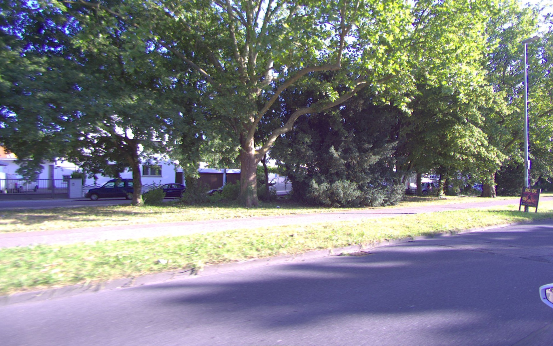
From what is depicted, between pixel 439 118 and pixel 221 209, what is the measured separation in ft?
57.6

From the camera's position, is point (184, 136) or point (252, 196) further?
point (252, 196)

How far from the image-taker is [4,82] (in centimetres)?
970

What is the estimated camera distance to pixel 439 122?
20082mm

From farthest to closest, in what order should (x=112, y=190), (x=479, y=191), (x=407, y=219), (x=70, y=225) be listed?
1. (x=479, y=191)
2. (x=112, y=190)
3. (x=407, y=219)
4. (x=70, y=225)

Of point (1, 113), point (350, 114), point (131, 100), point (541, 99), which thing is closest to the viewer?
point (131, 100)

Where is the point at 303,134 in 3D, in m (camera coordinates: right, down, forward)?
(1.49, -2.31, 16.81)

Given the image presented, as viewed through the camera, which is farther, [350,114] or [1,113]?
[350,114]

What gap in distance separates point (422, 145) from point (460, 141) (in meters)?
3.60

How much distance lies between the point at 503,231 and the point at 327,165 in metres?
9.90

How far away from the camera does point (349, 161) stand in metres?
17.5

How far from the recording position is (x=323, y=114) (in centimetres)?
1873

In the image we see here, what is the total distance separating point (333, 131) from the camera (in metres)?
19.2

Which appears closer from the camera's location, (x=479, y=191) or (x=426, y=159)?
(x=426, y=159)

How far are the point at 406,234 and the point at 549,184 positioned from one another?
65.3 m

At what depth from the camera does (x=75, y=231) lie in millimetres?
8041

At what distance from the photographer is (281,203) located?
57.3 ft

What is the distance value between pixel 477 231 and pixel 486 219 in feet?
8.18

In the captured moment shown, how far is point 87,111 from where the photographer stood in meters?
9.93

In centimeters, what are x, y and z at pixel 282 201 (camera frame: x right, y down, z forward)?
(25, 168, 1871)

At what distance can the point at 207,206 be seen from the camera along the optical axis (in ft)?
49.2

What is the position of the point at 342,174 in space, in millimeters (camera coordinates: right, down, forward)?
(3673, -23, 16199)

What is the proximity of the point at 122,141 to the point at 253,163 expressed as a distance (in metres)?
7.20
